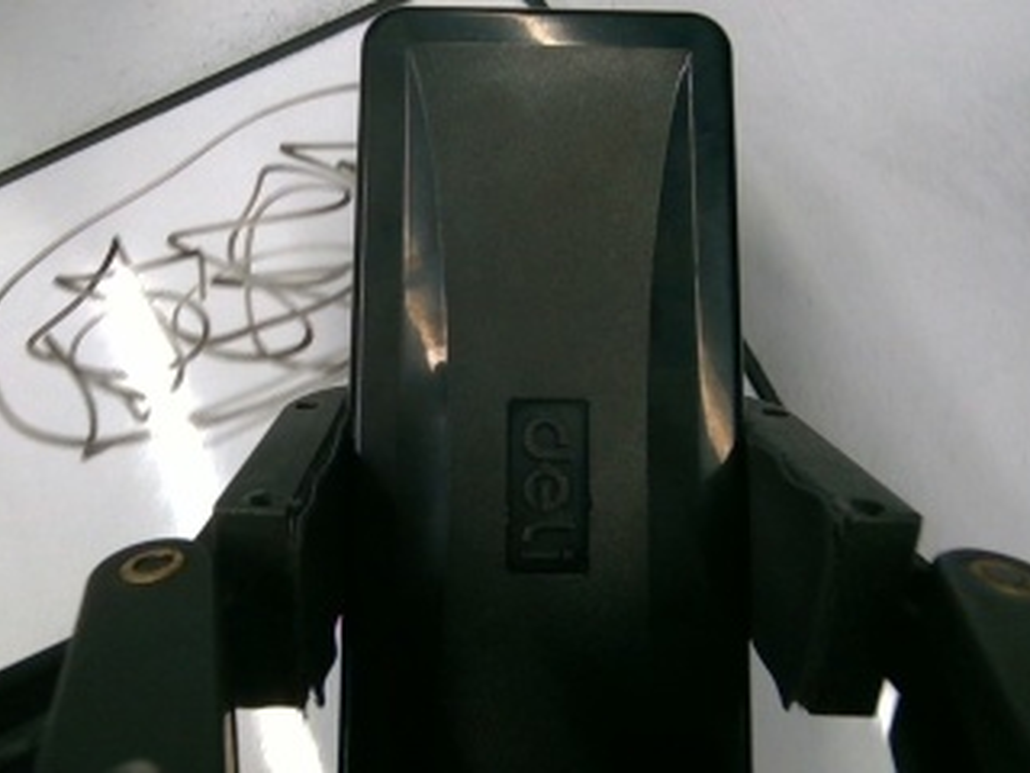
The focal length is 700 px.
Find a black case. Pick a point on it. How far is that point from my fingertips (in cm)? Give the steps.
Where the fingertips would meet: at (514, 427), depth ≈ 11.2 cm
Black case: at (548, 594), depth ≈ 7.5 cm
Ahead = object depth − fingertip depth = 7.5 − 11.2 = -3.7 cm
Right of the fingertips ≈ 0.1 cm
Down from the fingertips ≈ 1.6 cm
Total distance = √(ahead² + right² + down²) = √((-3.7)² + 0.1² + 1.6²) = 4.0 cm
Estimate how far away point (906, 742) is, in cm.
6.3
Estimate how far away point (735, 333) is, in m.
0.08
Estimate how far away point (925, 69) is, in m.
0.15
